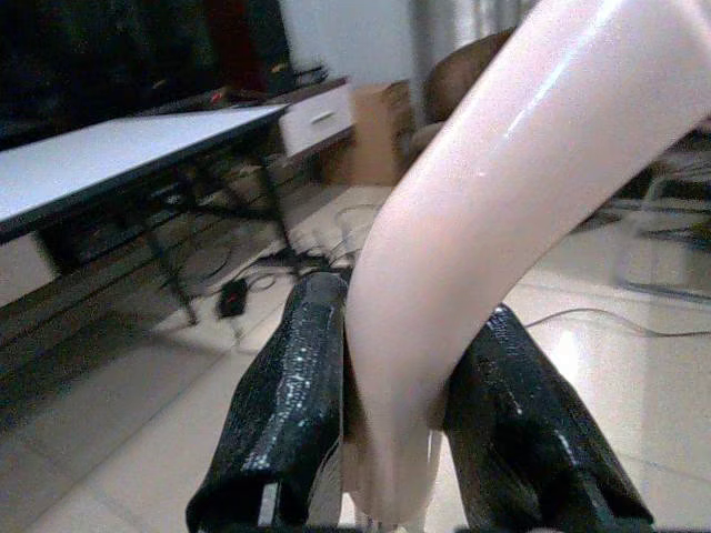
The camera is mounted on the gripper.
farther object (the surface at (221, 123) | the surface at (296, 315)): the surface at (221, 123)
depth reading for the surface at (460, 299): 6.1 cm
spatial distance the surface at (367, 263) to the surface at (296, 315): 1.4 cm
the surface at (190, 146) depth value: 71.3 cm
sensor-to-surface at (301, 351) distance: 6.2 cm
